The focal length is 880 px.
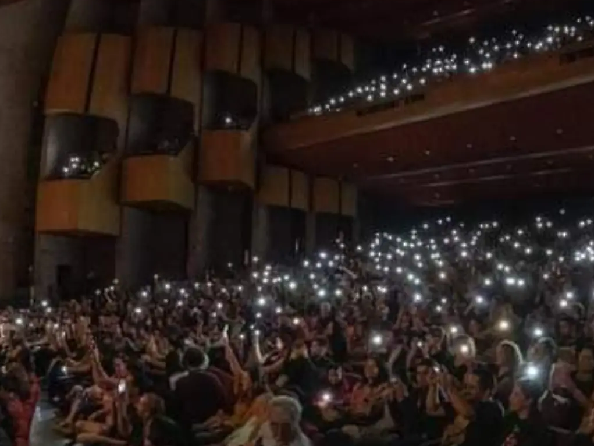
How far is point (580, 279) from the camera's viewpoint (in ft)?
37.2

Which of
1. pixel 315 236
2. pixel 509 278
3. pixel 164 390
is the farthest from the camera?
pixel 315 236

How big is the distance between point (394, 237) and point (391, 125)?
6.70m

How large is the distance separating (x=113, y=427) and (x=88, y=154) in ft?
56.2

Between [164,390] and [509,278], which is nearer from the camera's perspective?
[164,390]

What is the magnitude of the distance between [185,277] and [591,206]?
11400 millimetres

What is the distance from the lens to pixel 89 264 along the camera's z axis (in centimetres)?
2333

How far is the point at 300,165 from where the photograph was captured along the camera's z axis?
81.7 feet

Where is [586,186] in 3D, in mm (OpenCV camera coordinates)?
(7984, -1018, 24170)

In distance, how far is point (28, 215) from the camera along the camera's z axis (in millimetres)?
22018

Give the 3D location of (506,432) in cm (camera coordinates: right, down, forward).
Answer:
(105, 105, 442)

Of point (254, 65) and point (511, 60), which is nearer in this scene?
point (511, 60)

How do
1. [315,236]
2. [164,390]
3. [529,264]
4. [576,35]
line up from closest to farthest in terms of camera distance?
[164,390] < [529,264] < [576,35] < [315,236]

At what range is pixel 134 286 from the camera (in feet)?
76.0

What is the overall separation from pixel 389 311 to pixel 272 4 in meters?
16.2

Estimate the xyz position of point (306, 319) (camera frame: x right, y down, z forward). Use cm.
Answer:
(10, 106, 979)

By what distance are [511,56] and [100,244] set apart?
11666mm

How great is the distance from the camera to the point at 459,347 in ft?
20.1

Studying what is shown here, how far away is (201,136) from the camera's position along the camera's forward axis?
76.8 feet

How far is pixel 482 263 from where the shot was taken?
1467 cm

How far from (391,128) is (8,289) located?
32.9 feet

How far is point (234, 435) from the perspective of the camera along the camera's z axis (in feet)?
17.1

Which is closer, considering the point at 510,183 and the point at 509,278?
the point at 509,278
